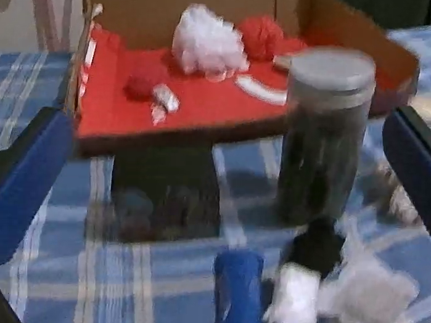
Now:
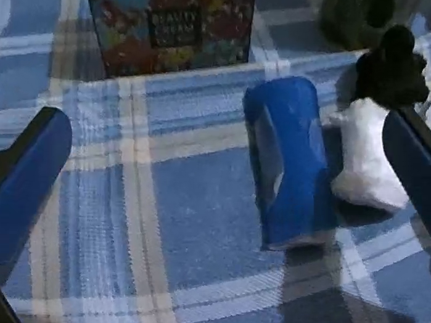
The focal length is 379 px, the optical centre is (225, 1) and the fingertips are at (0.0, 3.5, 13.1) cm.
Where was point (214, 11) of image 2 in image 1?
[193, 210]
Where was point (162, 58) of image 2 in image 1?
[161, 233]
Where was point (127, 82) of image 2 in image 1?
[138, 246]
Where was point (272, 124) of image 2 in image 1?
[228, 279]
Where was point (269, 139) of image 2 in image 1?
[225, 287]
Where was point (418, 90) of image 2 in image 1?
[337, 257]
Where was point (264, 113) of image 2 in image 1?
[223, 272]
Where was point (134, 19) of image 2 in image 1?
[142, 214]
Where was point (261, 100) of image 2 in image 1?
[223, 264]
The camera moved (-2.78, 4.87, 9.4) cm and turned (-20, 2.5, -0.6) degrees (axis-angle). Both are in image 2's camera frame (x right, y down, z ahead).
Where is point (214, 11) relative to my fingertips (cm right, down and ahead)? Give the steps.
Match in image 1: (193, 210)
Lens distortion: too large to triangulate
Depth by eye ≈ 15.7 cm
Right of the camera = (x - centre x) · depth / focal length = (214 - 225) · 15.7 / 379 = -0.5 cm
Down from the camera = (y - centre y) · depth / focal length = (11 - 1) · 15.7 / 379 = 0.4 cm
Offset = (right, down, depth) - fingertips = (-0.5, 0.4, 15.7) - (0.0, 3.5, 13.1) = (-0.5, -3.1, 2.6) cm
Would the fingertips close on that exact spot? no
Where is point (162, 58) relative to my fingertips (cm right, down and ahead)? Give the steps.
Match in image 1: (161, 233)
Lens distortion: too large to triangulate
Depth by eye ≈ 16.8 cm
Right of the camera = (x - centre x) · depth / focal length = (162 - 225) · 16.8 / 379 = -2.8 cm
Down from the camera = (y - centre y) · depth / focal length = (58 - 1) · 16.8 / 379 = 2.5 cm
Offset = (right, down, depth) - fingertips = (-2.8, 2.5, 16.8) - (0.0, 3.5, 13.1) = (-2.8, -1.0, 3.7) cm
Would the fingertips close on that exact spot? no
